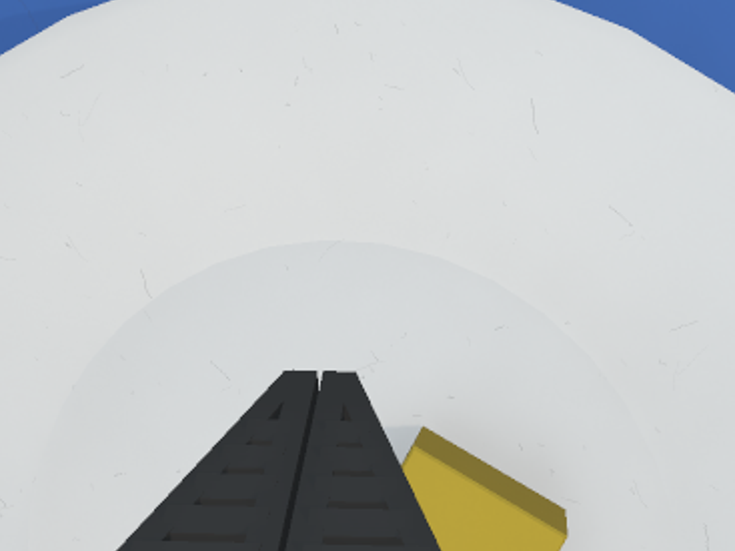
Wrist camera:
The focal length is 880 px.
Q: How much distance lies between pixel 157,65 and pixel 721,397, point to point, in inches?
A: 4.4 in
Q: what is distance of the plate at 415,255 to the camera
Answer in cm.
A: 16.0 cm
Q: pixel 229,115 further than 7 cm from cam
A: yes
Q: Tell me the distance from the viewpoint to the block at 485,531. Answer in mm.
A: 149 mm
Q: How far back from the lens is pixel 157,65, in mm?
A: 149 mm
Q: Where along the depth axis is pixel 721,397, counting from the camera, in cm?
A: 14.7 cm
